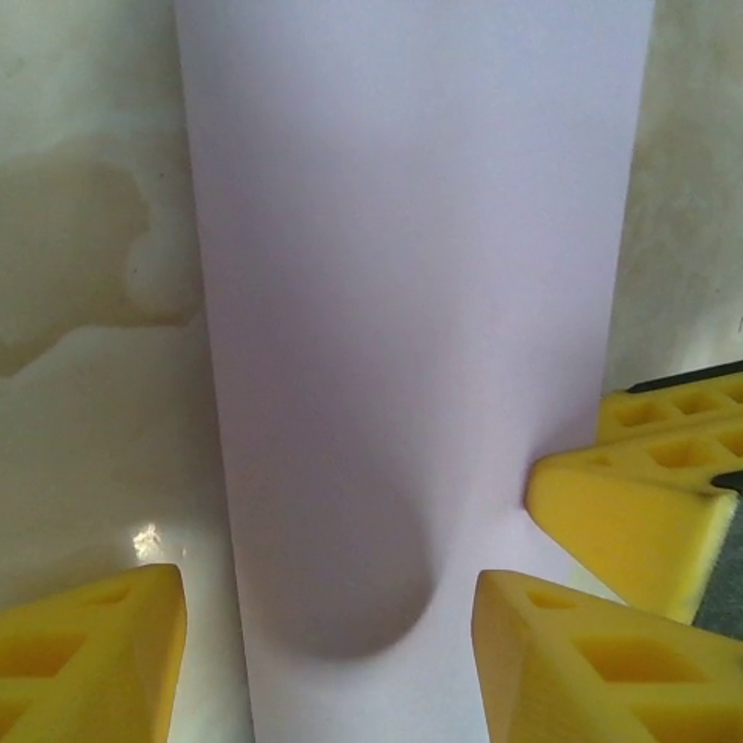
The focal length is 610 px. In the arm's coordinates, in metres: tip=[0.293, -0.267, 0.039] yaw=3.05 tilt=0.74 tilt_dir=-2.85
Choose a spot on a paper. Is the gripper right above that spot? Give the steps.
Paper: pixel (412, 166)
Spot straight below the gripper: (261, 554)
Error right in the image ~ 0.020 m
Error up in the image ~ 0.065 m
Image right, in the arm's axes = (cos(yaw), sin(yaw)) = (cos(3.05), sin(3.05)) = (-0.996, 0.091)
Image up, in the arm's axes = (-sin(yaw), cos(yaw)) = (-0.091, -0.996)
Move = error right * image right + error up * image up = 0.020 * (-0.996, 0.091) + 0.065 * (-0.091, -0.996) = (-0.026, -0.063) m
Target = tip + move = (0.293, -0.267) + (-0.026, -0.063) = (0.267, -0.330) m
Distance to move = sqrt((-0.026)**2 + (-0.063)**2) = 0.068 m
Lined up (within 0.02 m)? 0.068 >= 0.02, so no
